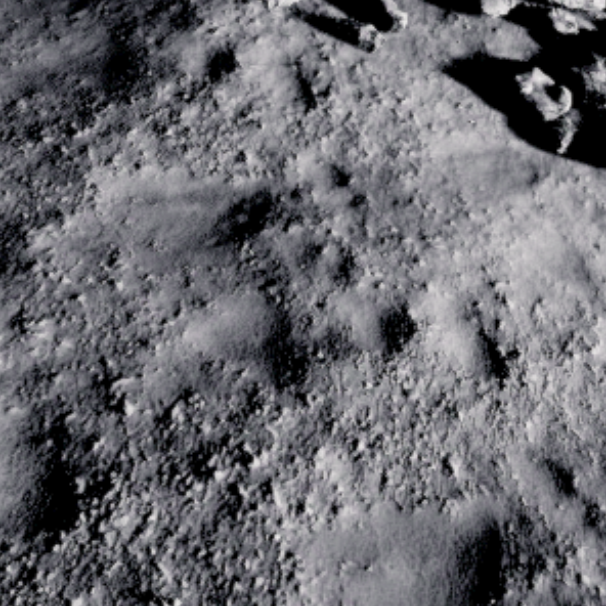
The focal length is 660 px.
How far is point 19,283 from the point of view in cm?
571

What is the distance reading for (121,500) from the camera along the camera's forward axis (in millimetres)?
4443

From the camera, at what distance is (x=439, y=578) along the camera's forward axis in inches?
176

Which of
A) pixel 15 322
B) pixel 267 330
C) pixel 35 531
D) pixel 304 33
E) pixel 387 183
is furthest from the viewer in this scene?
pixel 304 33

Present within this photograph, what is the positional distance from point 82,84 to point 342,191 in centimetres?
300

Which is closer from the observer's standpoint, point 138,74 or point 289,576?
point 289,576

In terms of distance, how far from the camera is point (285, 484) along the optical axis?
4.78 m

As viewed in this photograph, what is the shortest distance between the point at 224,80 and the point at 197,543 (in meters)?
5.79

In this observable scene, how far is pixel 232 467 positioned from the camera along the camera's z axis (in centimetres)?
480

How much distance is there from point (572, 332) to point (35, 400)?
5.36 metres

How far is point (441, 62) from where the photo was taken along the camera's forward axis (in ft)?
33.0

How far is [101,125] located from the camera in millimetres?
7377

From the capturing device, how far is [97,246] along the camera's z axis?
6220 mm

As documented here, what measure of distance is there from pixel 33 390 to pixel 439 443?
326cm

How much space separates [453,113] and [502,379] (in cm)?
449

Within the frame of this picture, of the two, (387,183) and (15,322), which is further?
(387,183)

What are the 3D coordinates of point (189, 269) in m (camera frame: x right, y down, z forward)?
(-1.03, -0.26, 6.26)

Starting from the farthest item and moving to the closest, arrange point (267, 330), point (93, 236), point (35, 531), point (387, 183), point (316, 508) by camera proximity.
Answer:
1. point (387, 183)
2. point (93, 236)
3. point (267, 330)
4. point (316, 508)
5. point (35, 531)

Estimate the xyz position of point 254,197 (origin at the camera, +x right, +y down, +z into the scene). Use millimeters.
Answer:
(-484, -1036, 7246)

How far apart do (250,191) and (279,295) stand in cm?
155

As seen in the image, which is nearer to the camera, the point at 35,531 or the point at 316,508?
the point at 35,531

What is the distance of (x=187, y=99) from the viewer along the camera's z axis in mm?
7957

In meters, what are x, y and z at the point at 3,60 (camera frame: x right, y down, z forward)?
(-3.19, -2.49, 7.88)
